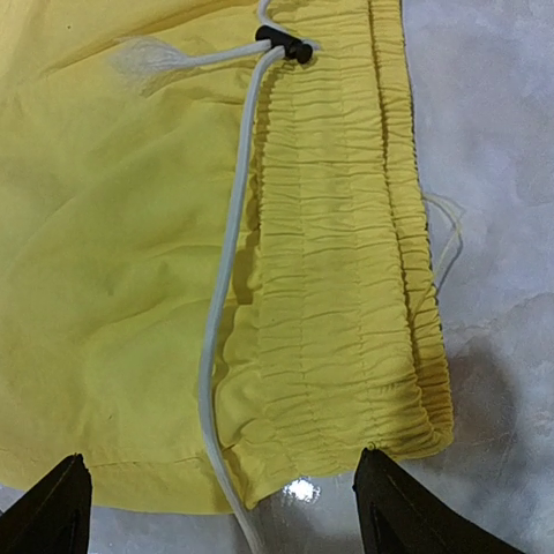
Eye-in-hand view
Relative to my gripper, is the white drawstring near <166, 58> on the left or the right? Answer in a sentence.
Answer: In the photo, the white drawstring near <166, 58> is found to the left of the gripper.
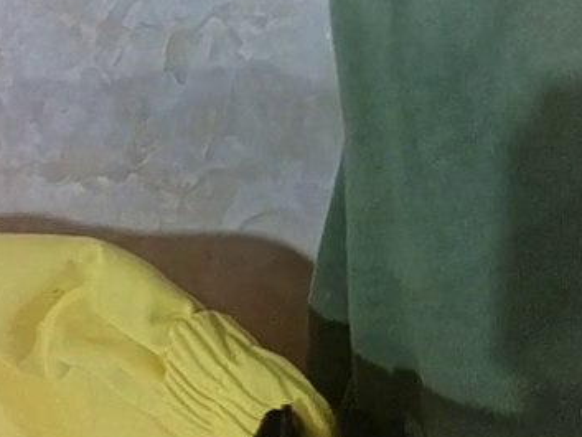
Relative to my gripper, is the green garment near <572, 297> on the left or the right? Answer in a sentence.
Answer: In the photo, the green garment near <572, 297> is found to the right of the gripper.
